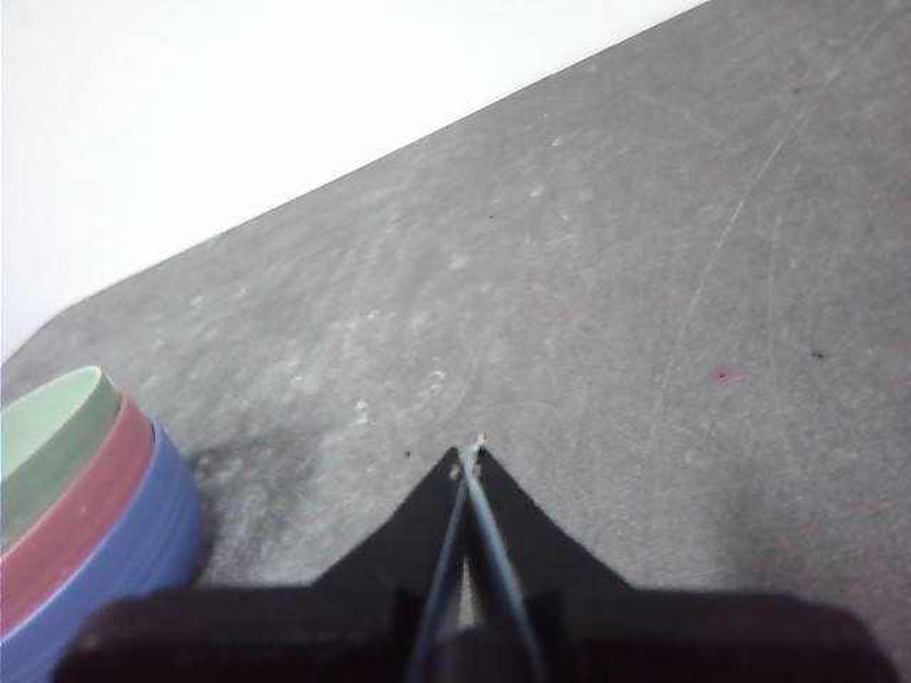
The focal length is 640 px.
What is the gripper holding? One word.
Nothing
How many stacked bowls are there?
There are three stacked bowls.
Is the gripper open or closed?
The gripper is closed.
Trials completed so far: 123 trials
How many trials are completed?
123 trials have been completed.
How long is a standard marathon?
A standard marathon is about 42.2 kilometres long.
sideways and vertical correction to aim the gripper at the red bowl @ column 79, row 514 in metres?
left by 0.161, down by 0.093
